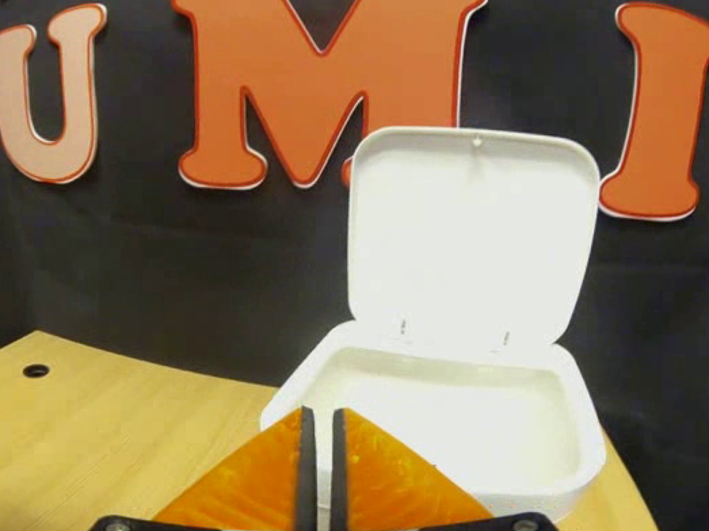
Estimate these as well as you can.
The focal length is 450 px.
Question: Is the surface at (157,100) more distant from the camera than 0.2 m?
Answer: Yes

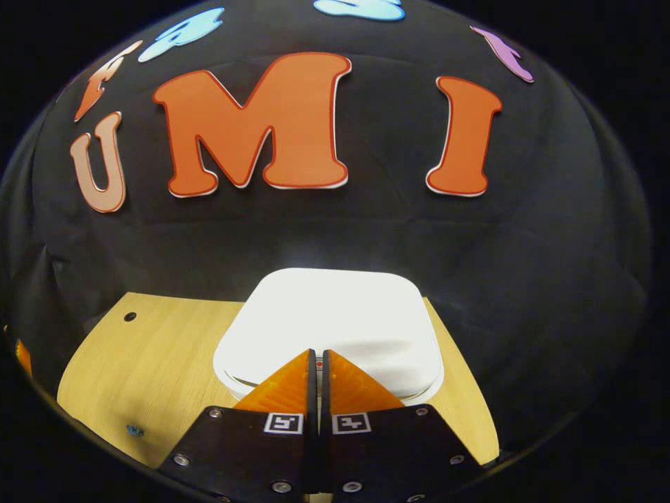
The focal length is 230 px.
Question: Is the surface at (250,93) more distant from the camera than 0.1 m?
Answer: Yes

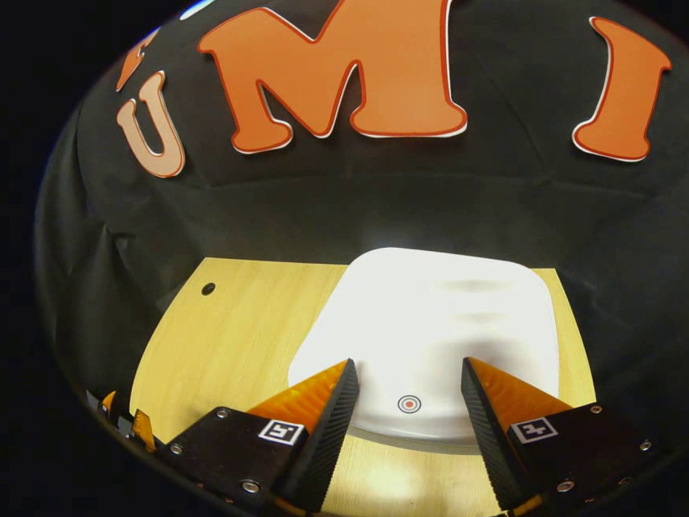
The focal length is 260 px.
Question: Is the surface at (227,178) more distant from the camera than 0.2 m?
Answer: Yes

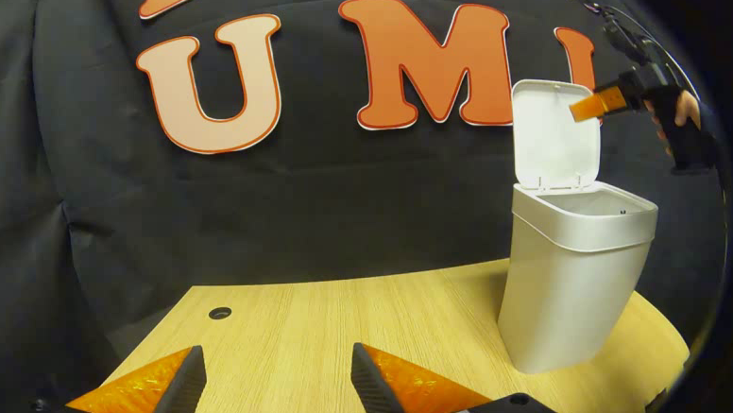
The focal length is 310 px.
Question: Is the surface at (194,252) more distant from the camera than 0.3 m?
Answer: Yes

